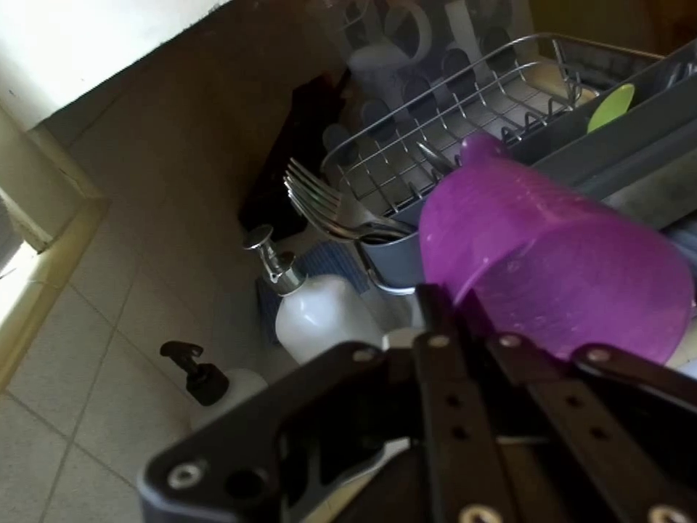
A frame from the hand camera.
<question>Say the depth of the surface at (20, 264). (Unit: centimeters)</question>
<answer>37.7 cm.</answer>
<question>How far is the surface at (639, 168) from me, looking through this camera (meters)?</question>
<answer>0.385 m.</answer>
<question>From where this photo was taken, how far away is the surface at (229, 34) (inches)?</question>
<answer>49.7 in.</answer>
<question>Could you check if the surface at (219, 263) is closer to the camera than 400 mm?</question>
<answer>No.</answer>
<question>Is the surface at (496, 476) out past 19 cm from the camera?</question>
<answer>No.</answer>
